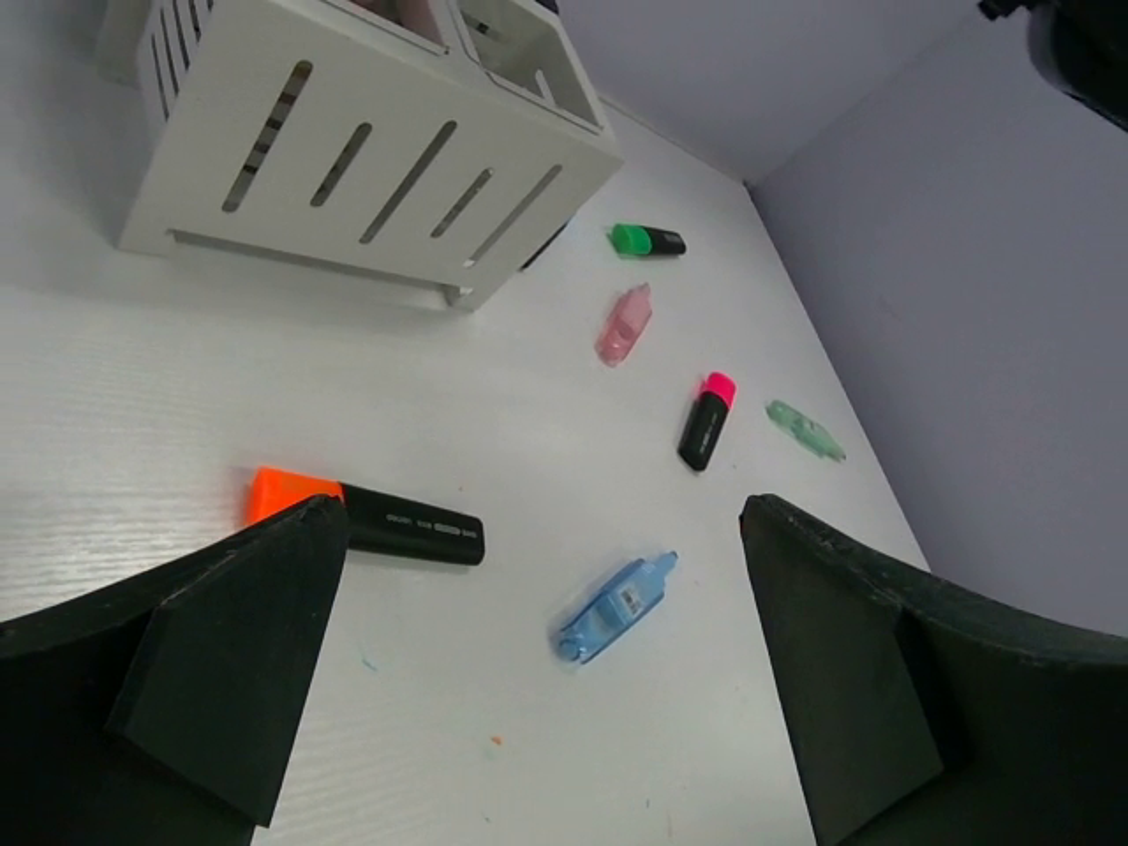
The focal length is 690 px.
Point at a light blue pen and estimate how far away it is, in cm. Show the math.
Position in the image: (615, 608)
Endpoints: (601, 587), (635, 625)
Size in the image = √((635 - 601)² + (625 - 587)²) = 51 px
Physical size ≈ 2.7 cm
Distance from the camera = focal length × physical size / size in the image = 690 × 2.7 / 51 = 36.5 cm
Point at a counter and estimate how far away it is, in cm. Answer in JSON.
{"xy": [161, 406], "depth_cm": 26.1}
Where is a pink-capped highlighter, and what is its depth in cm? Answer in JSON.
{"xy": [705, 422], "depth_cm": 50.9}
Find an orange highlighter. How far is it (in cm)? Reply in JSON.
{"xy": [362, 515], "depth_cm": 27.9}
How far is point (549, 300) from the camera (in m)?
0.471
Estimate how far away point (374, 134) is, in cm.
26.8
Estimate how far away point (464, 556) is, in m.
0.312
